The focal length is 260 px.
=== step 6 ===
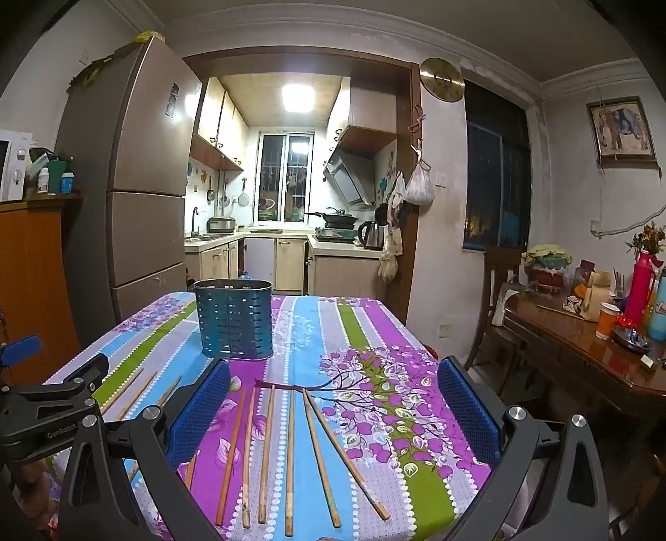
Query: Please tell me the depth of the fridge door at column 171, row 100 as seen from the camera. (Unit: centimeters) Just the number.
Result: 76.6
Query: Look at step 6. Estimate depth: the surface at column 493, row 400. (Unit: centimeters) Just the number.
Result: 7.0
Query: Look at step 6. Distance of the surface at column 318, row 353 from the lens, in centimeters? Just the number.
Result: 49.7
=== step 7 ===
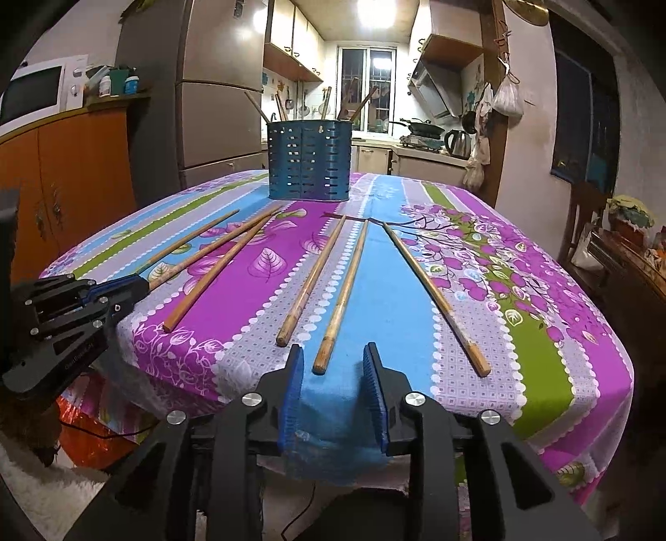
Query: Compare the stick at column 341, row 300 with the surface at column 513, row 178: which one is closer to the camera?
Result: stick at column 341, row 300
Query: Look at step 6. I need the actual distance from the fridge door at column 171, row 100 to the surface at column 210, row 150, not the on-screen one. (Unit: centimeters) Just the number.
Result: 139.9
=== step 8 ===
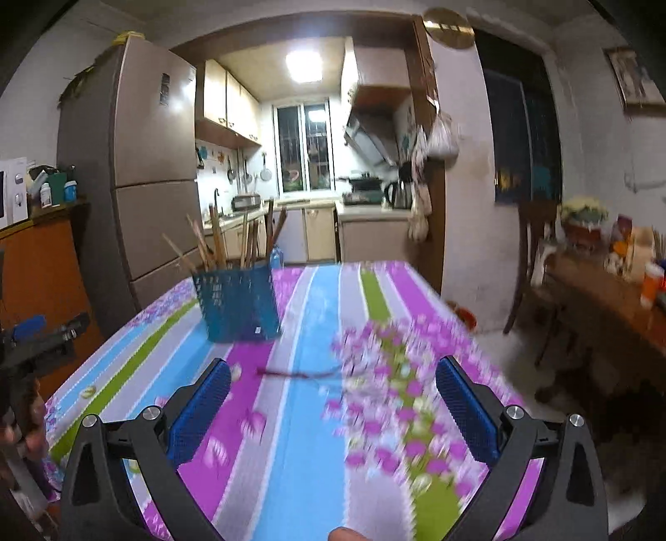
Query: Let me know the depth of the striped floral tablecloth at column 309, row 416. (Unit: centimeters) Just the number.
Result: 27.1
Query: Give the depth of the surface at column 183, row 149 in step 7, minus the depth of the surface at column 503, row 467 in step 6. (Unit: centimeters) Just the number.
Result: 67.1
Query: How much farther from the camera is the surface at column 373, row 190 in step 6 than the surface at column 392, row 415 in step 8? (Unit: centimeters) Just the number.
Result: 196.0
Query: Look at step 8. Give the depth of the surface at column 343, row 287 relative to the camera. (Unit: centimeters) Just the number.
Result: 63.1
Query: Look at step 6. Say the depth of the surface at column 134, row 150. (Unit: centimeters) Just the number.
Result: 64.6
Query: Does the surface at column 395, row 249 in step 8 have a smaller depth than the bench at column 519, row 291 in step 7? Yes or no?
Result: No
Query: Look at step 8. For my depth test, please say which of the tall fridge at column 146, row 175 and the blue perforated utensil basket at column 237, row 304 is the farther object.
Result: tall fridge
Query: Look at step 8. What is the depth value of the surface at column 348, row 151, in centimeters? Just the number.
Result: 308.8
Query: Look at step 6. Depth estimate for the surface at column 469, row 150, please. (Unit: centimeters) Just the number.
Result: 140.7
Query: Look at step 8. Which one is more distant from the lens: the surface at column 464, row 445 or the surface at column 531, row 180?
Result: surface at column 531, row 180
